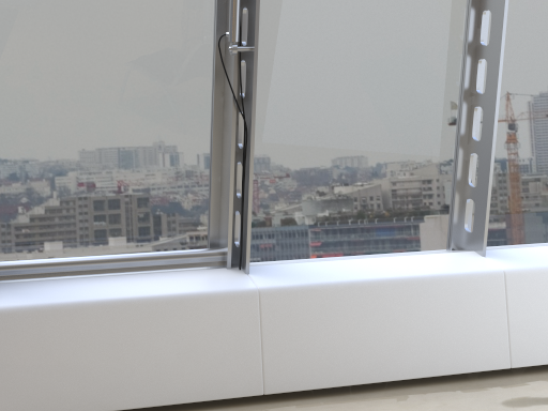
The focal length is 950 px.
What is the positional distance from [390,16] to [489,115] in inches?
33.4

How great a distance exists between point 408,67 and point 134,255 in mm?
2011

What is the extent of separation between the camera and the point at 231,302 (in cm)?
525

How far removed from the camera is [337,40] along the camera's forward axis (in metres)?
5.61

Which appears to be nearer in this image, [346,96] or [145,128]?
[145,128]

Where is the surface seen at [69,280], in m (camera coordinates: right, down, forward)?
(-1.13, 0.42, 5.23)

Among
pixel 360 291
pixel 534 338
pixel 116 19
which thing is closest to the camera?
pixel 116 19

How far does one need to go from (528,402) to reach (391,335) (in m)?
0.83

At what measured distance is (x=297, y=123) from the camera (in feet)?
18.6

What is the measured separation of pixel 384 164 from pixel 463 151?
0.54 m

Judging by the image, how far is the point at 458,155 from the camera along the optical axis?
6.07 meters

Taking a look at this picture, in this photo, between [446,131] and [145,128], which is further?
[446,131]

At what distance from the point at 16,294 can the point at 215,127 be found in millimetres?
1456

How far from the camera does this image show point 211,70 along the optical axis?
541 centimetres

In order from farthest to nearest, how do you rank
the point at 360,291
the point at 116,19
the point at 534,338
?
1. the point at 534,338
2. the point at 360,291
3. the point at 116,19

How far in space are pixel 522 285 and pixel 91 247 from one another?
2574 millimetres

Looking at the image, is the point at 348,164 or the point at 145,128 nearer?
the point at 145,128

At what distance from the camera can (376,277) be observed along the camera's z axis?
5.56m

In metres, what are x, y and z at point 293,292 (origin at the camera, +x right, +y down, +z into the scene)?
(0.11, 0.48, 5.36)

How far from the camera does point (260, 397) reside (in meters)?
5.50

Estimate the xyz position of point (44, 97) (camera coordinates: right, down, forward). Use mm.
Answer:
(-1265, -591, 5142)

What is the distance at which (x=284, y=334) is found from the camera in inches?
210

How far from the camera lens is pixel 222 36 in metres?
5.17
